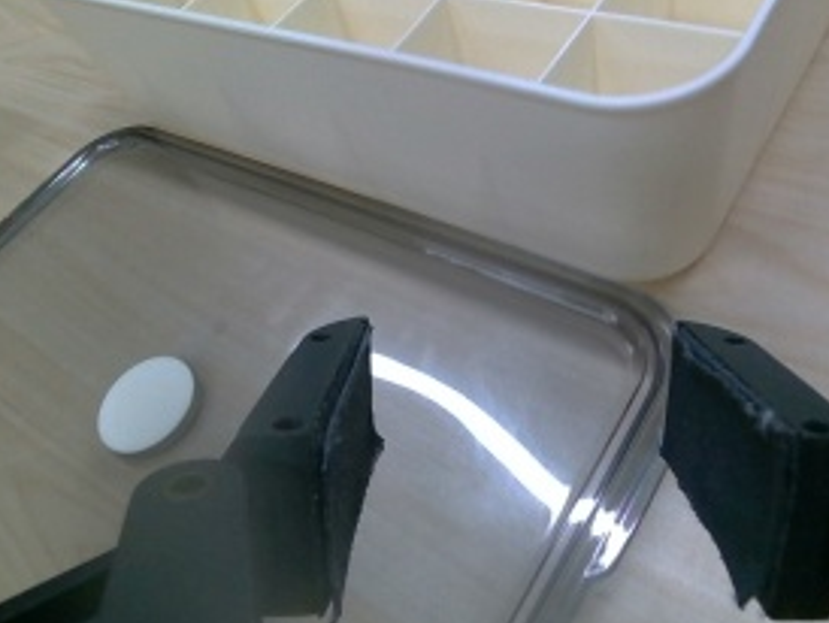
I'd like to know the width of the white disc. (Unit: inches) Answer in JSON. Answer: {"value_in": 1.4}
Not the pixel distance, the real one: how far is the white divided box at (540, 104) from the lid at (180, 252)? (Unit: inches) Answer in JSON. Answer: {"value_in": 6.8}
